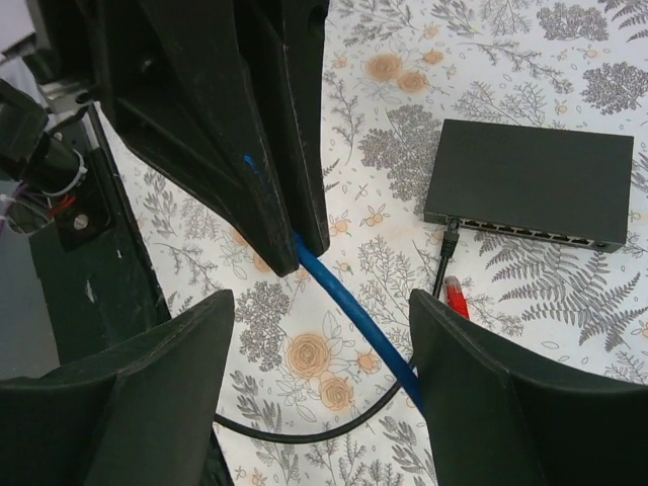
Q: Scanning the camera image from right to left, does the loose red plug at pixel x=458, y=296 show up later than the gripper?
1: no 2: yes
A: 1
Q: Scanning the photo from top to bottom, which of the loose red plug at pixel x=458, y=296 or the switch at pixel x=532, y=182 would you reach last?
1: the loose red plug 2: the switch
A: 1
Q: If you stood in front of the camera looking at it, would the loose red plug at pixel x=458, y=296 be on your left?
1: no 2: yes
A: 2
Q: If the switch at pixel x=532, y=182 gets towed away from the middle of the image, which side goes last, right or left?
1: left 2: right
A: 1
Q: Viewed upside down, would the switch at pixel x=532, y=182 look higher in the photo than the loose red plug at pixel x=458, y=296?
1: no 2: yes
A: 1
